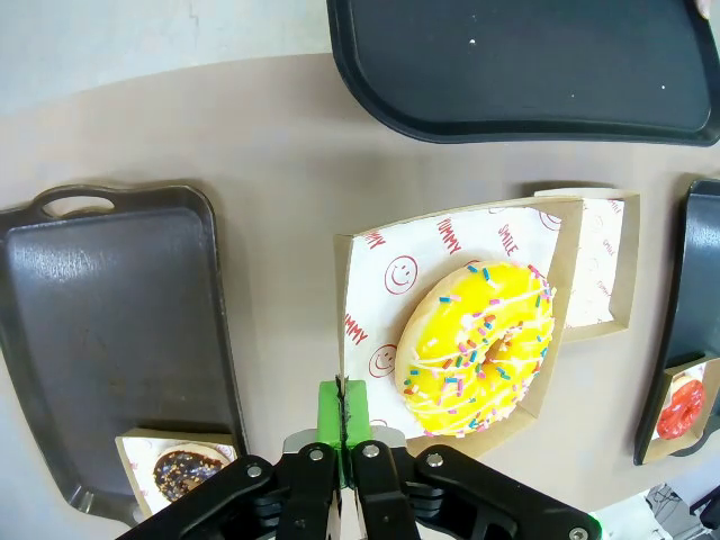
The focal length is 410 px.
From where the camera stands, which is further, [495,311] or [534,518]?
[495,311]

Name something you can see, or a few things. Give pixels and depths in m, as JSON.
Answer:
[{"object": "empty box", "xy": [608, 263], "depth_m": 0.373}, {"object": "yellow donut", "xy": [483, 345], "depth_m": 0.176}]

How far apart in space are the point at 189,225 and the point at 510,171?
0.291m

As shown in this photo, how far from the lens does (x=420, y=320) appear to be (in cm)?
16.6

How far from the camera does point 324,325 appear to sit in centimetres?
37.0

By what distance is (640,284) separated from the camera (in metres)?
0.389

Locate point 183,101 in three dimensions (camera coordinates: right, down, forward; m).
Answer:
(-0.147, -0.153, 0.311)

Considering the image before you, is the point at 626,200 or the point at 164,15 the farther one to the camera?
the point at 626,200

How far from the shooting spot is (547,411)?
41.8 cm

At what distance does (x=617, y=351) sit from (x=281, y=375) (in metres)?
0.383

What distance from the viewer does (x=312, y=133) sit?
1.076 feet

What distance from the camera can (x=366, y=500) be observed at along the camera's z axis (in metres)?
0.083

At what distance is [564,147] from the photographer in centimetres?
34.5

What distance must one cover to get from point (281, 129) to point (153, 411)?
1.004 ft

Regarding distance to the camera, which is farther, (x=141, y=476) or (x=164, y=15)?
(x=141, y=476)

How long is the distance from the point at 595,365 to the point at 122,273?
51.3 centimetres

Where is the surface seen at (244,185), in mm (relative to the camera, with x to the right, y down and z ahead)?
(-93, -79, 334)

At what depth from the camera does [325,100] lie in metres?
0.322
